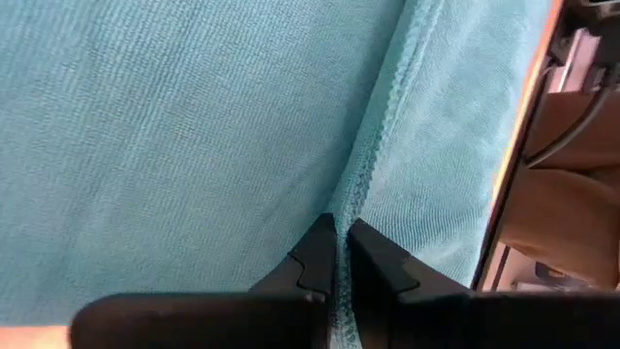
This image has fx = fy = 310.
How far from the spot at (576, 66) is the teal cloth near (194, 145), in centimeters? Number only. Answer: 21.7
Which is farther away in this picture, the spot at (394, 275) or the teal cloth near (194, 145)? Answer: teal cloth near (194, 145)
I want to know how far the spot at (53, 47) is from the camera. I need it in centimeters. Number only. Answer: 7.0
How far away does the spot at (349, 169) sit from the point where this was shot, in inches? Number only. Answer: 4.4
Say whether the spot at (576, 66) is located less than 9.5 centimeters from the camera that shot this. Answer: Nope
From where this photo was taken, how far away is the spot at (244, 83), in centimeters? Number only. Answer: 9.3
